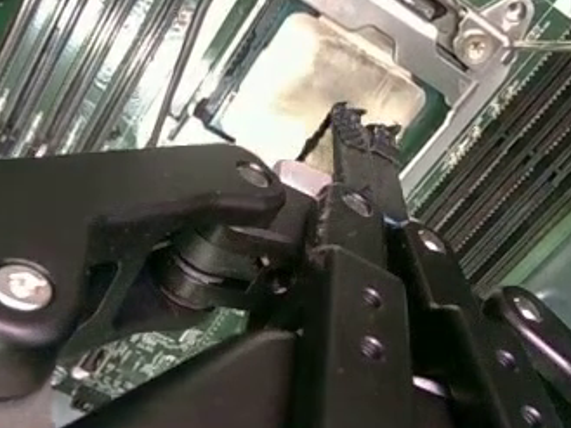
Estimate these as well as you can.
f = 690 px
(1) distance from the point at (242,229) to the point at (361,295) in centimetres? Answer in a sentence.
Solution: It's about 2.5 cm.
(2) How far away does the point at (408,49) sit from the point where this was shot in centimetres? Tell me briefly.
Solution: 17.2 cm, roughly.
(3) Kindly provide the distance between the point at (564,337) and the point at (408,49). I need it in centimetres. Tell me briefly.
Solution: Straight line: 8.6 cm.
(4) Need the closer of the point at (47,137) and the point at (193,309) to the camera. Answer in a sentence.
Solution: The point at (193,309) sits closer.
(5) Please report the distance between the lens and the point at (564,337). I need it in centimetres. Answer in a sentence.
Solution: It's about 11.5 cm away.
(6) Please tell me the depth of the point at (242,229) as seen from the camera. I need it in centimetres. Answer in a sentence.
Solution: I'd estimate 10.9 cm.
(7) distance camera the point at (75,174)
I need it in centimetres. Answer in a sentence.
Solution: That's 9.0 cm.
